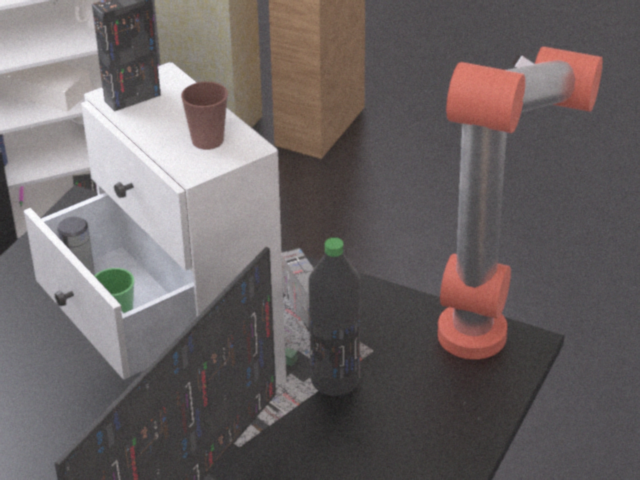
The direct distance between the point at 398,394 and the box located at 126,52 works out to 2.5 feet.
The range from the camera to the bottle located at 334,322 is 8.1 feet.
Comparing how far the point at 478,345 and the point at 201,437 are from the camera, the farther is the point at 478,345.
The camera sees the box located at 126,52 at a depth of 7.7 feet.
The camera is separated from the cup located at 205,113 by 7.4 feet.
